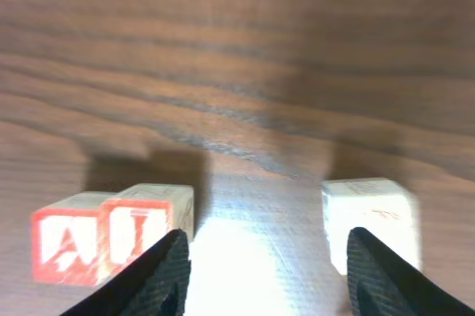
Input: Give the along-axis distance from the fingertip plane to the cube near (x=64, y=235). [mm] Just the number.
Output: 33
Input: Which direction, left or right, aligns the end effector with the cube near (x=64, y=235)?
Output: left
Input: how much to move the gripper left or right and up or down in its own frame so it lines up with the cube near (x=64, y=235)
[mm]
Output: left by 83 and down by 23
